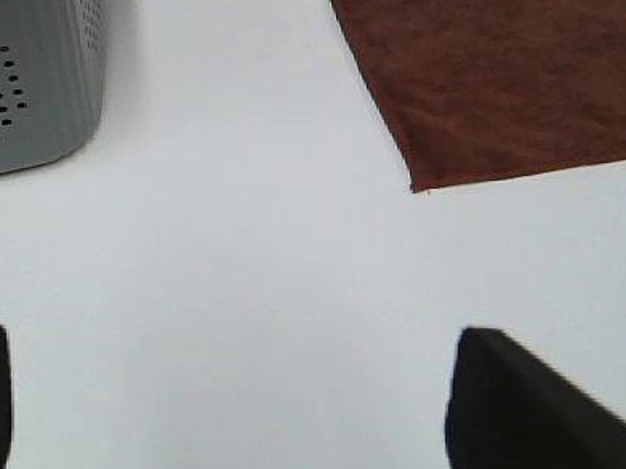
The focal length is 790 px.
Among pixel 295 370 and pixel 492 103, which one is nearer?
pixel 295 370

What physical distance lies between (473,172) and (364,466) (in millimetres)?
192

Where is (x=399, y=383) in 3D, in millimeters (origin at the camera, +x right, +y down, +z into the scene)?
(41, 72, 396)

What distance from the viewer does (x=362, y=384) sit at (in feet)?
1.29

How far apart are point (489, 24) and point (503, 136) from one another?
0.11 m

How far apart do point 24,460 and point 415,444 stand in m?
0.18

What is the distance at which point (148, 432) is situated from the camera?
0.37 metres

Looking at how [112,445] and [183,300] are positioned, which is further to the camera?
[183,300]

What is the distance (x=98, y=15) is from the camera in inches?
19.54

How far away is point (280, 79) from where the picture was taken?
0.52 m

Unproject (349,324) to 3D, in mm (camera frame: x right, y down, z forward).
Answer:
(18, 46, 413)

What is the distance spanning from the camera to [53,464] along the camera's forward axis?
1.179ft

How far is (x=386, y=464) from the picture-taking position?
1.221ft

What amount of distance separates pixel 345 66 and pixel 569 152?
0.493 ft

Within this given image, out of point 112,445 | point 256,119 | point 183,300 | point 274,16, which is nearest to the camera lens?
point 112,445

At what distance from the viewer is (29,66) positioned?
0.39m

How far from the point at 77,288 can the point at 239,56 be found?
20.4 centimetres

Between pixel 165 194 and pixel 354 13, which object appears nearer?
pixel 165 194

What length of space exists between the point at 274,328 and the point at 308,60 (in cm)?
20.8

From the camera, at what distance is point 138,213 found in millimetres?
446

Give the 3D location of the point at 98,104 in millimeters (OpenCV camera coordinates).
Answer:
(-133, -81, 479)

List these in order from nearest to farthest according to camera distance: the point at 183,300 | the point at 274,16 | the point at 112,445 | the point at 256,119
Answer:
the point at 112,445, the point at 183,300, the point at 256,119, the point at 274,16

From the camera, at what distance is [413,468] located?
0.37 metres
